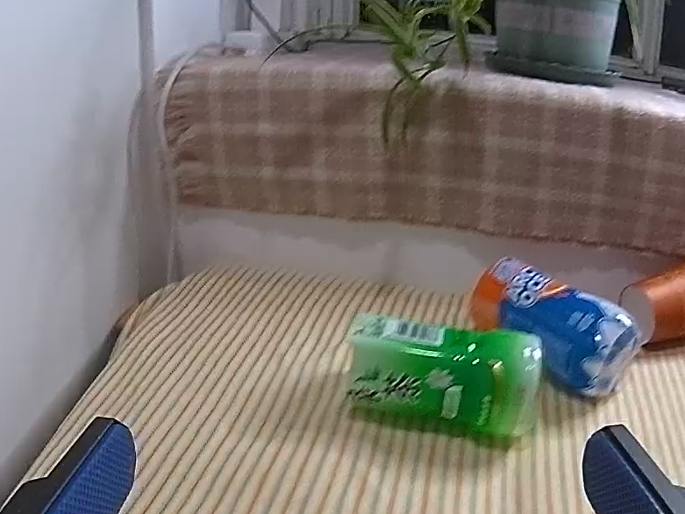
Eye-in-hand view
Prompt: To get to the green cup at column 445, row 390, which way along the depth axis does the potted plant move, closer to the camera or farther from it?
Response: closer

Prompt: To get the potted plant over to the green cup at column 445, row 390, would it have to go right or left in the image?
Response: left

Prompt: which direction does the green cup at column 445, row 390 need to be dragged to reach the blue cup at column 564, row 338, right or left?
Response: right

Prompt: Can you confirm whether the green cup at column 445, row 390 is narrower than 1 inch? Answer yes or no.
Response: No.

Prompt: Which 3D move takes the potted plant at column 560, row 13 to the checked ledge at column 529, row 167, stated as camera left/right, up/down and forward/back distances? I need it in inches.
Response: 2.1 to the left, 6.5 down and 0.8 back

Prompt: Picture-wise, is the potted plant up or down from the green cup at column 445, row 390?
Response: up

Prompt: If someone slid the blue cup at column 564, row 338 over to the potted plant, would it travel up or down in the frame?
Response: up

